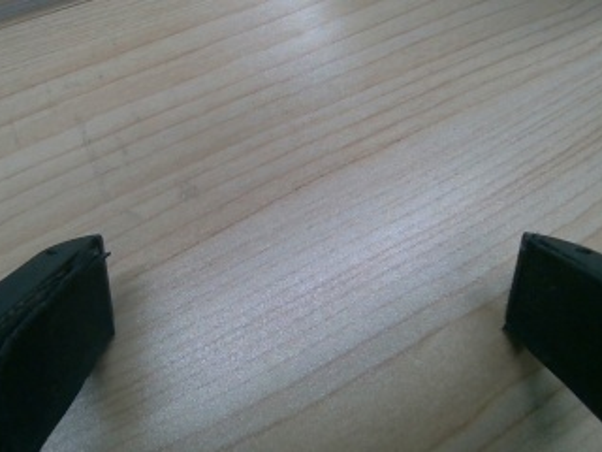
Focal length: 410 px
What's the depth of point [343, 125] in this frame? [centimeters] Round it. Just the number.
12
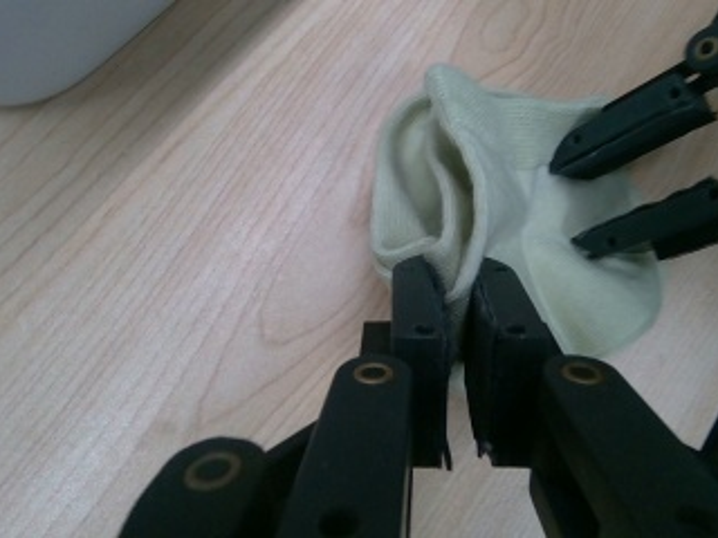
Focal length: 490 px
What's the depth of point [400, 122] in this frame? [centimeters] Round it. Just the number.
13
